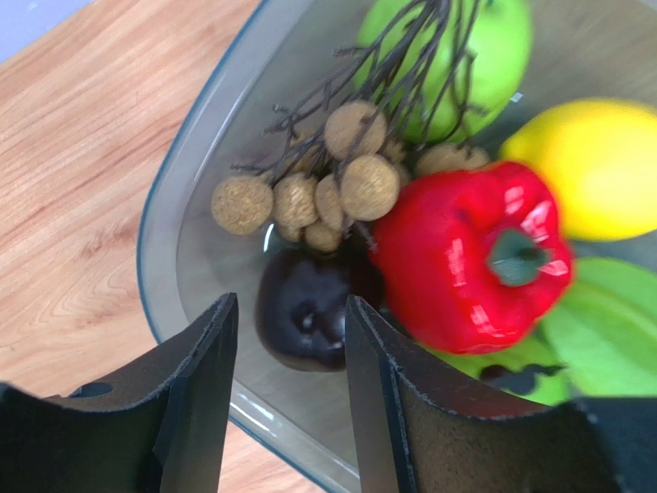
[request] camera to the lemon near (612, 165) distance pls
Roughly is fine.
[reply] Maybe 191 mm.
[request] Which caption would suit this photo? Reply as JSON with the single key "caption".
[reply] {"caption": "A gripper reaching into a clear container of colourful fruit and vegetables"}
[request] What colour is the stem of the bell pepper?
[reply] Dark green
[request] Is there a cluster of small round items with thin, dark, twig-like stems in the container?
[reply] Yes, there is.
